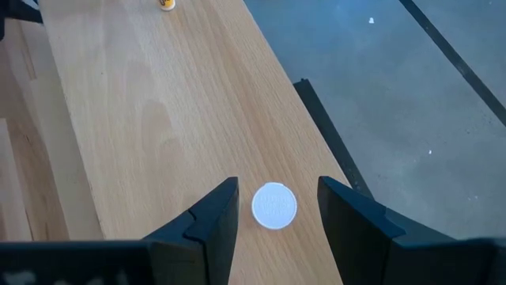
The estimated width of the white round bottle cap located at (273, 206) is 0.025 meters.
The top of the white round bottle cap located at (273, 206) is 0.063 meters above the work surface.
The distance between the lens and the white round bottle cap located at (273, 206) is 0.146 meters.
